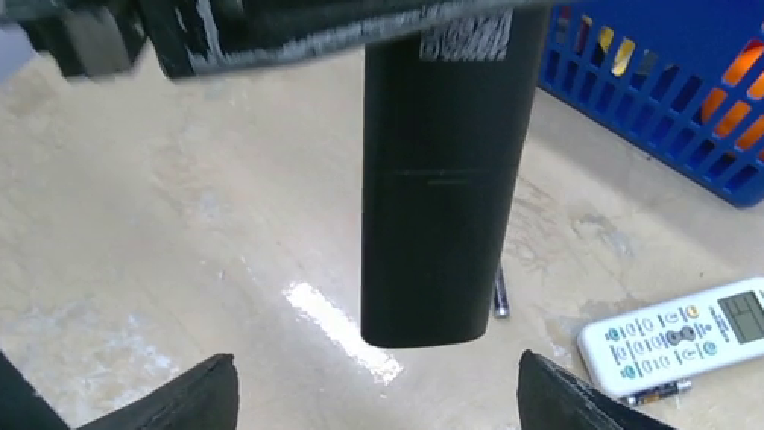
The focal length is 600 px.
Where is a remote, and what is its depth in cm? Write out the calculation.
Location: (676, 339)
Edges: (677, 299), (698, 372)
Apparent span = sqrt((698 - 677)**2 + (372 - 299)**2) = 76 px
Real span ~ 4.7 cm
Depth = focal length * real span / apparent span = 600 * 4.7 / 76 = 37.1 cm
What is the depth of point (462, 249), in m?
0.159
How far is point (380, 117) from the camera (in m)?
0.136
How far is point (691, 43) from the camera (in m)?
0.336
